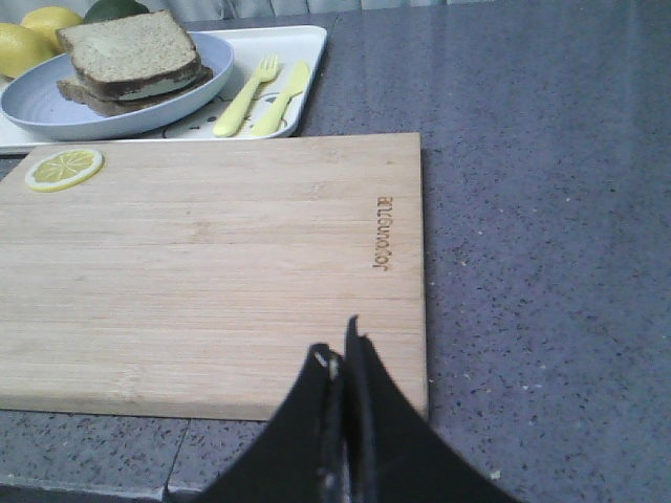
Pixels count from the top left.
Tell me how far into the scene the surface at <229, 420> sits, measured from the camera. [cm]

24.9

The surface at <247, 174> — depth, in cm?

38.4

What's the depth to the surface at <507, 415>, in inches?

9.3

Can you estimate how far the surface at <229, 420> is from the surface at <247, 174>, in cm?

19.1

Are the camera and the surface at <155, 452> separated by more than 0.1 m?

Yes

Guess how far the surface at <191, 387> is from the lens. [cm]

24.8

